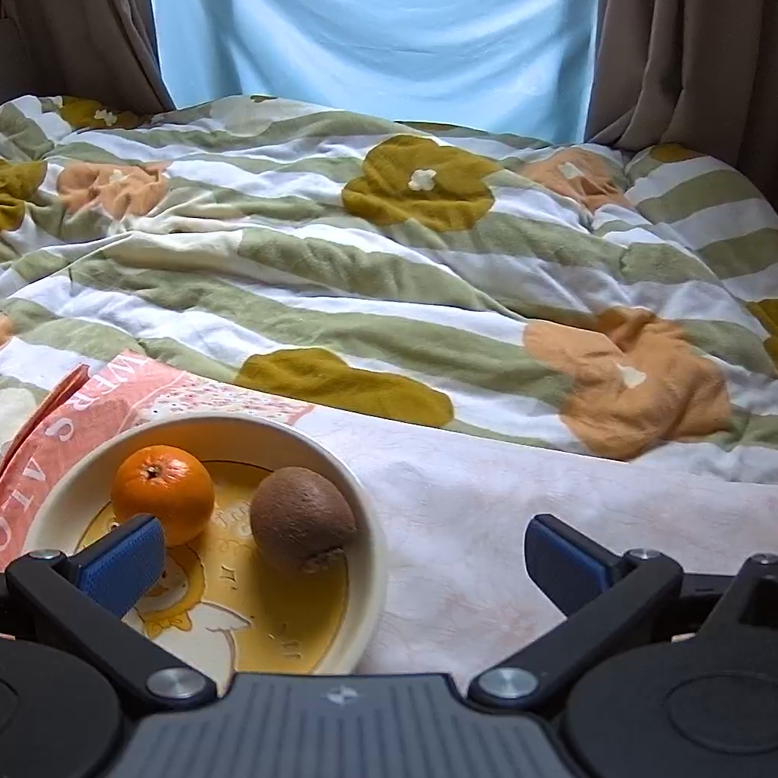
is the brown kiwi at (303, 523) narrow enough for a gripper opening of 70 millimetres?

Yep

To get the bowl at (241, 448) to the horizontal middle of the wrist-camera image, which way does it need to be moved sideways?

Right

